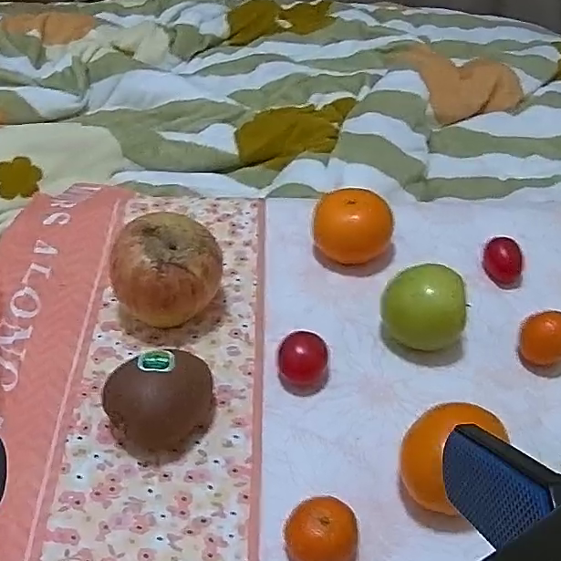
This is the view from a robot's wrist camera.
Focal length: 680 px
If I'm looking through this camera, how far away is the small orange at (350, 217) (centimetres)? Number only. 45.8
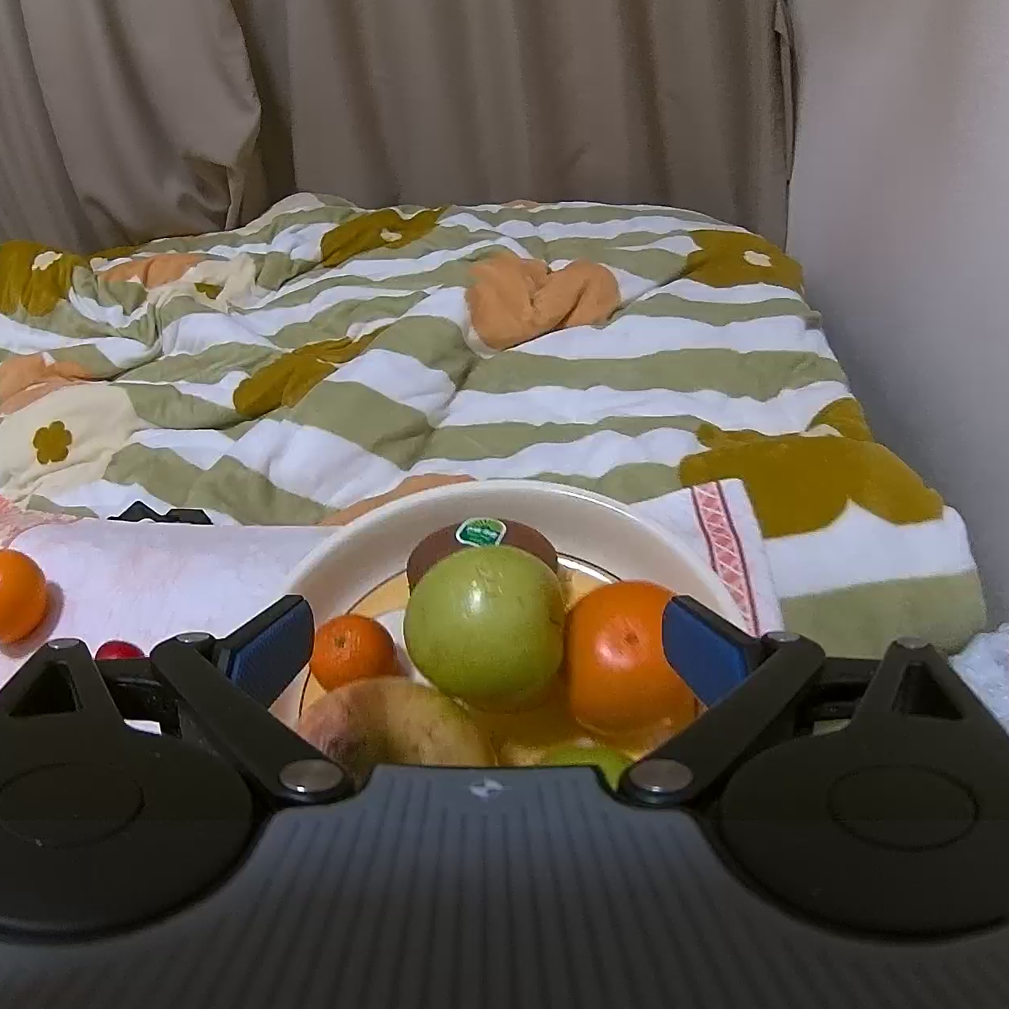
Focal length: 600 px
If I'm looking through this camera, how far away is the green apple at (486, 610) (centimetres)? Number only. 18.1
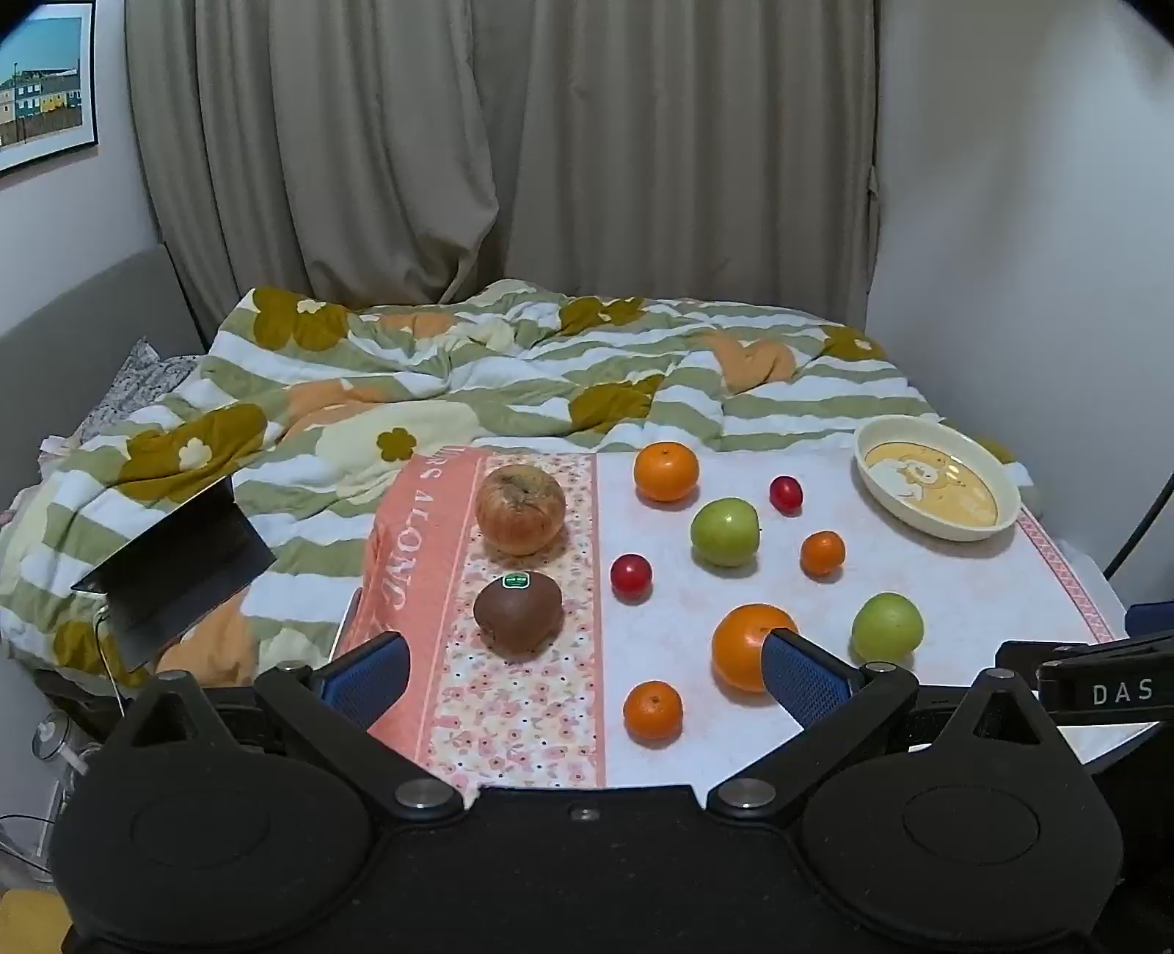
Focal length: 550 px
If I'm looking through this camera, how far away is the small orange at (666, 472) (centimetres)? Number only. 46.9
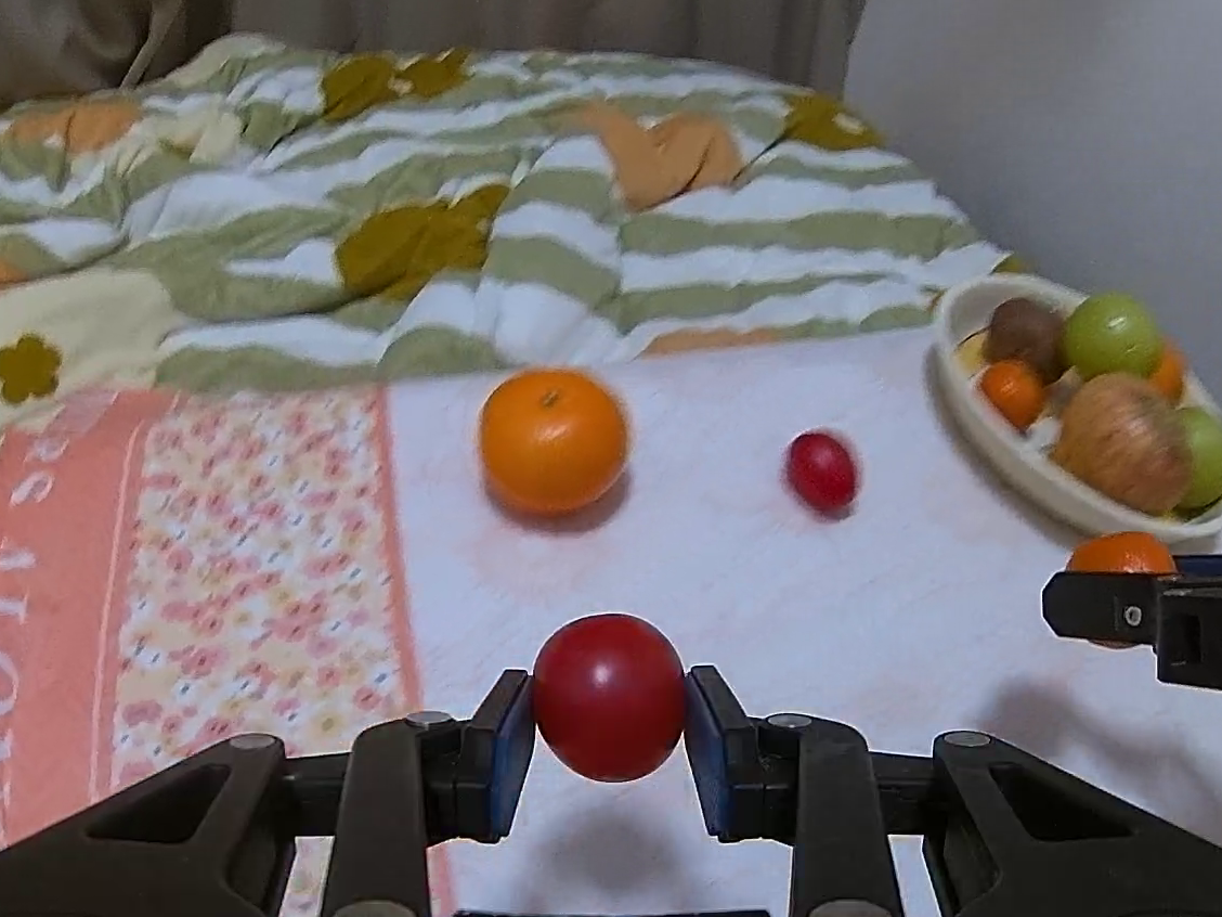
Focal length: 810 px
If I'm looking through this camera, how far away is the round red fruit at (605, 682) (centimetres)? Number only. 13.8
